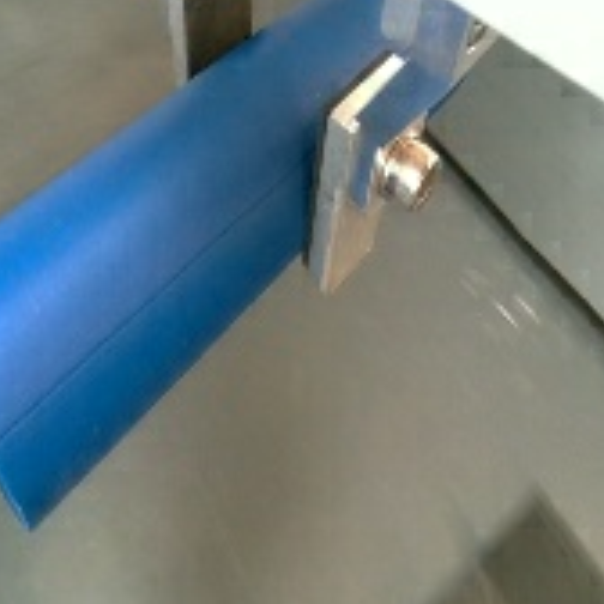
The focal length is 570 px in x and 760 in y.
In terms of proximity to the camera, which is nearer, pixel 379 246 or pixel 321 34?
pixel 321 34

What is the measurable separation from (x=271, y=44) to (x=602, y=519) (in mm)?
278

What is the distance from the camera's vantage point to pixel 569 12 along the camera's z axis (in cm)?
6.7

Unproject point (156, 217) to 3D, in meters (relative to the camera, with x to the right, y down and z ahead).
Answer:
(-0.029, -0.013, 0.110)

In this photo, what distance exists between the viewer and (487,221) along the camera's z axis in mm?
410

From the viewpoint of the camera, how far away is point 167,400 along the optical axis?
1.042 ft

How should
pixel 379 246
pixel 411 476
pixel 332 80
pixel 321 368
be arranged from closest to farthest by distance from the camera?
pixel 332 80 → pixel 411 476 → pixel 321 368 → pixel 379 246

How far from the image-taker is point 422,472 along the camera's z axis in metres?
0.32

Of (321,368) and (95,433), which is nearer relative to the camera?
(95,433)

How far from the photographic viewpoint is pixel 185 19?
13.7 cm

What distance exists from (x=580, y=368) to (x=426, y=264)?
0.335ft

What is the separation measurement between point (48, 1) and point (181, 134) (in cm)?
26.8

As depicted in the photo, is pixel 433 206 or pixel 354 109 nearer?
pixel 354 109

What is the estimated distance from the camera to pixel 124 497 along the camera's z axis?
28.9cm

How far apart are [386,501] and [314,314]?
0.10m

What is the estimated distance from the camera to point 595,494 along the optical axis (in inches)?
12.78

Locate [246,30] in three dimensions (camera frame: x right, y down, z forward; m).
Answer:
(-0.015, -0.055, 0.151)

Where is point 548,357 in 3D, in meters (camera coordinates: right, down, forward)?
(0.149, 0.026, 0.363)

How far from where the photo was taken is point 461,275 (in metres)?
0.39

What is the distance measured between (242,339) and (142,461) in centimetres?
8.2

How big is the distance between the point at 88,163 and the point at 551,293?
343 millimetres

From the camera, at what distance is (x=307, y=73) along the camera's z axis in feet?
0.45

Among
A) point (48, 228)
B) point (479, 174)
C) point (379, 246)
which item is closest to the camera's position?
point (48, 228)
